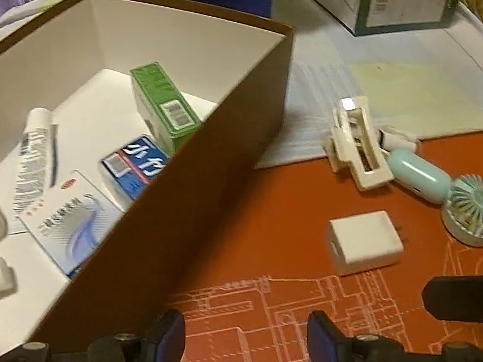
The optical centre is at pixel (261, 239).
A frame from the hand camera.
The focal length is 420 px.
Q1. Measured from the camera, what are the coordinates of the white charger along x right, y up, z backward? Please use centimeters.
A1. (8.9, -1.8, -31.0)

Q2. Tell me the coordinates of the mint hand fan in the camera's frame of reference, where the axes are x right, y up, z backward, in centimeters.
A2. (18.3, 2.2, -33.9)

Q3. Please provide the camera-relative position of the tube as an (x, y, z) triple in centimeters, using the convention x right, y up, z backward.
A3. (-20.5, 5.6, -36.1)

Q4. Tell me the x, y and z of the cream clip as seen from the camera, in centimeters, with x right, y up, z backward.
A4. (10.3, 6.4, -36.8)

